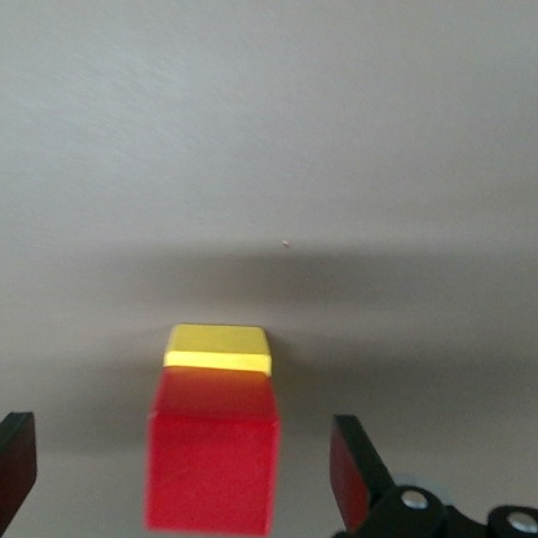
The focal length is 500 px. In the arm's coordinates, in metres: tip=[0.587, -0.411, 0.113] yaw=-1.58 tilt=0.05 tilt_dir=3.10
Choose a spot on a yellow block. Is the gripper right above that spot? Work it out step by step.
Yellow block: at (219, 351)
Going straight down, the gripper lands at: (198, 318)
Gap right in the picture ≈ 0.011 m
Gap up in the picture ≈ -0.006 m
Picture right, in the arm's axes = (cos(yaw), sin(yaw)) = (cos(-1.58), sin(-1.58)) = (-0.009, -1.000)
Picture up, in the arm's axes = (-sin(yaw), cos(yaw)) = (1.000, -0.009)
Move = gap right * picture right + gap up * picture up = 0.011 * (-0.009, -1.000) + (-0.006) * (1.000, -0.009) = (-0.006, -0.011) m
New position = tip + move = (0.587, -0.411) + (-0.006, -0.011) = (0.581, -0.422) m
Length of the move = sqrt((-0.006)^2 + (-0.011)^2) = 0.013 m
Lined up (within 0.02 m)? 0.013 < 0.02, so yes
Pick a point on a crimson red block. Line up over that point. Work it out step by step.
Crimson red block: at (212, 464)
Going straight down, the gripper lands at: (198, 318)
Gap right in the picture ≈ 0.008 m
Gap up in the picture ≈ -0.031 m
Picture right, in the arm's axes = (cos(yaw), sin(yaw)) = (cos(-1.58), sin(-1.58)) = (-0.009, -1.000)
Picture up, in the arm's axes = (-sin(yaw), cos(yaw)) = (1.000, -0.009)
Move = gap right * picture right + gap up * picture up = 0.008 * (-0.009, -1.000) + (-0.031) * (1.000, -0.009) = (-0.031, -0.008) m
New position = tip + move = (0.587, -0.411) + (-0.031, -0.008) = (0.556, -0.419) m
Length of the move = sqrt((-0.031)^2 + (-0.008)^2) = 0.032 m
Lined up before the move (within 0.02 m)? 0.032 >= 0.02, so no
